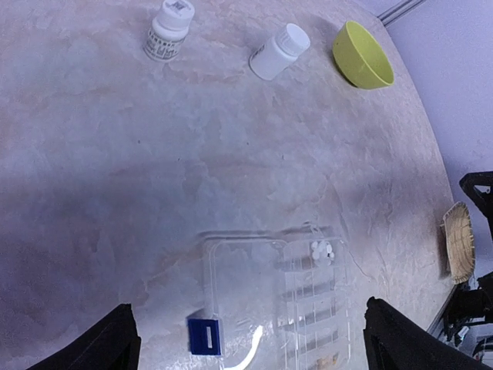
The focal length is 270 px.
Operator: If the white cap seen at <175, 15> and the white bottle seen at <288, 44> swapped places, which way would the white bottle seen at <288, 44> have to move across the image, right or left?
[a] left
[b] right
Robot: [a] left
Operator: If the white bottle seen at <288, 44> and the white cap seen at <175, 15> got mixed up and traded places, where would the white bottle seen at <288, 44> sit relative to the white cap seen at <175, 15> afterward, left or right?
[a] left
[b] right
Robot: [a] left
